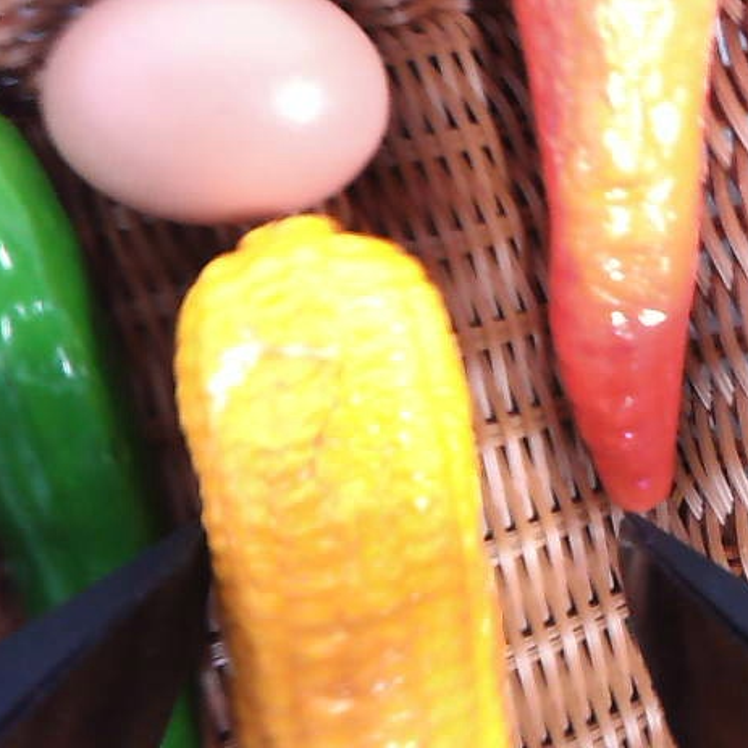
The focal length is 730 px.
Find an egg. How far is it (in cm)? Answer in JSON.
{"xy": [214, 94], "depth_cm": 12.4}
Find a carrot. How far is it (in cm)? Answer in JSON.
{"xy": [616, 215], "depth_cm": 12.9}
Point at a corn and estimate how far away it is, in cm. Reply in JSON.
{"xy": [333, 508], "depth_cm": 10.8}
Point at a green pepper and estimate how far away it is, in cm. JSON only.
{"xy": [2, 330], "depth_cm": 12.3}
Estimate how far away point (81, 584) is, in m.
0.125
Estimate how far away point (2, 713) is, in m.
0.071
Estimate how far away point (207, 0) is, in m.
0.122
